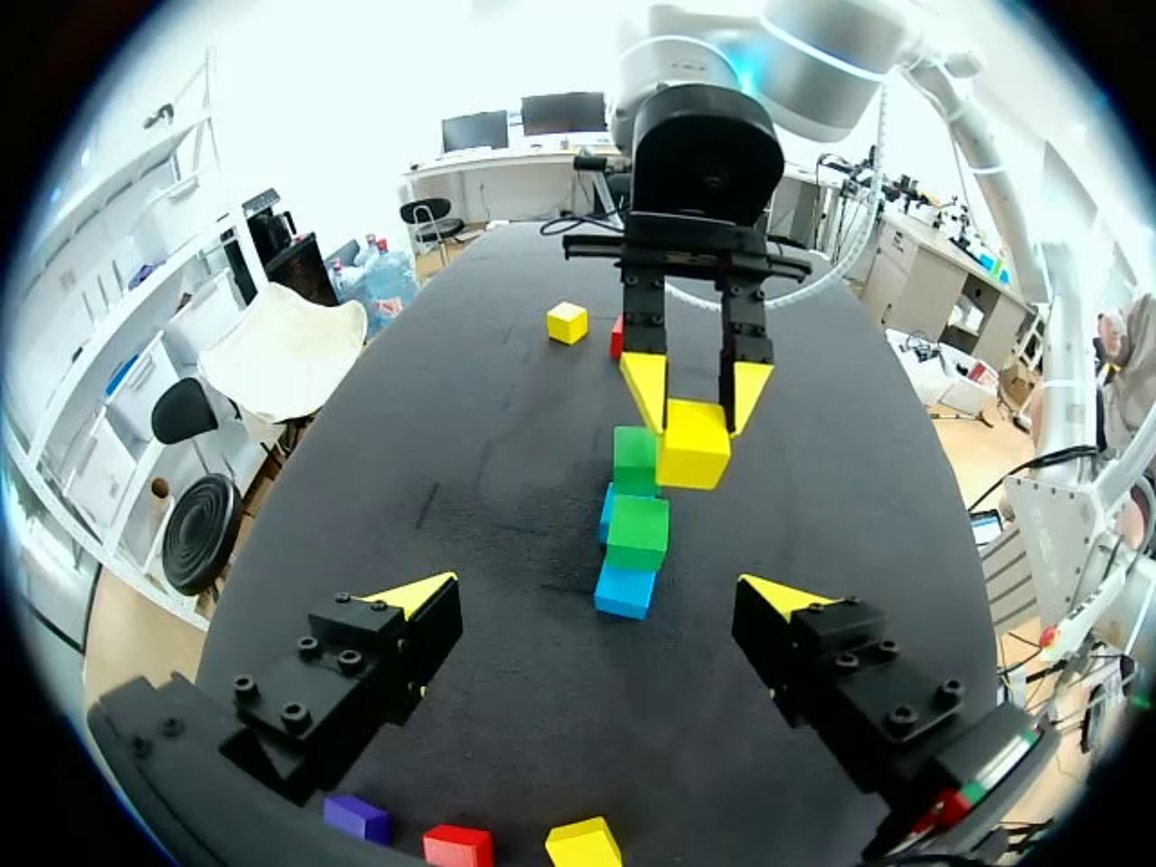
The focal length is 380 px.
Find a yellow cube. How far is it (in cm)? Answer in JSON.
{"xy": [696, 438], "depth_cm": 17.1}
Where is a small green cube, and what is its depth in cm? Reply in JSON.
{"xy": [640, 522], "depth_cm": 19.4}
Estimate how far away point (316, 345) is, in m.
1.03
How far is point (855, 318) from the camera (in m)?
0.45
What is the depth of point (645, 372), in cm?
17.6
